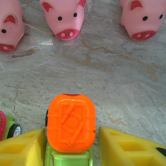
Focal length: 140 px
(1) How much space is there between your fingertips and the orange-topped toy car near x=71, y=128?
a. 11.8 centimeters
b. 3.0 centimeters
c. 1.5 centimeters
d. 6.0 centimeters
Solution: b. 3.0 centimeters
